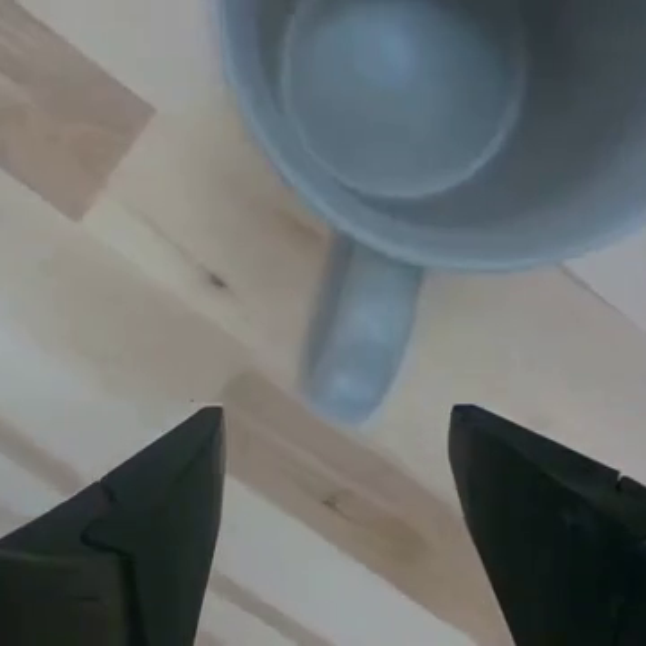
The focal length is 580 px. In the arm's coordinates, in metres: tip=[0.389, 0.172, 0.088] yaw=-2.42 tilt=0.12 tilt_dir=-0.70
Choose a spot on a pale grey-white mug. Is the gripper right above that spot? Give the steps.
Pale grey-white mug: pixel (488, 131)
Going straight down, the gripper lands at: (334, 401)
Offset right in the picture ≈ 0.056 m
Offset up in the picture ≈ 0.060 m
Picture right, in the arm's axes = (cos(yaw), sin(yaw)) = (cos(-2.42), sin(-2.42)) = (-0.751, -0.661)
Picture up, in the arm's axes = (-sin(yaw), cos(yaw)) = (0.661, -0.751)
Move = offset right × picture right + offset up × picture up = 0.056 × (-0.751, -0.661) + 0.060 × (0.661, -0.751) = (-0.002, -0.082) m
Goal = tip + move = (0.389, 0.172) + (-0.002, -0.082) = (0.387, 0.090) m
Distance to move = √((-0.002)² + (-0.082)²) = 0.082 m
Lined up (within 0.02 m)? 0.082 ≥ 0.02, so no
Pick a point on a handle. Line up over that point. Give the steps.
Handle: pixel (370, 293)
Going straight down, the gripper lands at: (334, 401)
Offset right in the picture ≈ 0.007 m
Offset up in the picture ≈ 0.023 m
Picture right, in the arm's axes = (cos(yaw), sin(yaw)) = (cos(-2.42), sin(-2.42)) = (-0.751, -0.661)
Picture up, in the arm's axes = (-sin(yaw), cos(yaw)) = (0.661, -0.751)
Move = offset right × picture right + offset up × picture up = 0.007 × (-0.751, -0.661) + 0.023 × (0.661, -0.751) = (0.010, -0.022) m
Goal = tip + move = (0.389, 0.172) + (0.010, -0.022) = (0.399, 0.150) m
Distance to move = √(0.010² + (-0.022)²) = 0.024 m
Lined up already (within 0.02 m)? 0.024 ≥ 0.02, so no
